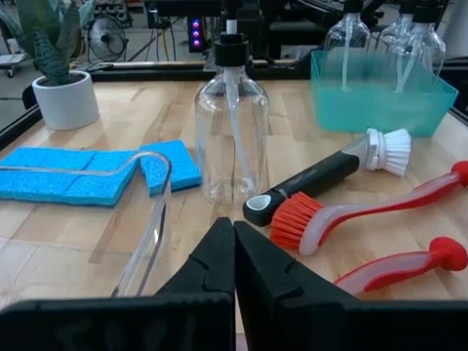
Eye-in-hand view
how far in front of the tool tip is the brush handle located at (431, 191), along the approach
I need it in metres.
0.226 metres in the pointing direction.
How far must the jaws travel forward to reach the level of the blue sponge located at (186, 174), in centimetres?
Close to 27.9 centimetres.
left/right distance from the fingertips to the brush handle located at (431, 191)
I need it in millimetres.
I'd say 237 millimetres to the right.
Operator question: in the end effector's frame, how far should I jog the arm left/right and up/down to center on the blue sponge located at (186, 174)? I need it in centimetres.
The alignment correction needed for the blue sponge located at (186, 174) in the tool frame is 3.7 centimetres to the left and 7.5 centimetres down.
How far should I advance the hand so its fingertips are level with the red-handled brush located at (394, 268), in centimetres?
Around 13.3 centimetres to go.
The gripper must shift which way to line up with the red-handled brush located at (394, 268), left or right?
Easy: right.
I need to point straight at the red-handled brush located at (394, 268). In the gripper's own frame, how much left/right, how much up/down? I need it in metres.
It's 0.151 metres to the right and 0.110 metres down in the gripper's frame.
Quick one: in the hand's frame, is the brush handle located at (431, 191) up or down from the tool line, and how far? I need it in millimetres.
The up/down move of the end effector in its own frame that lines it up with the brush handle located at (431, 191) is 76 millimetres down.
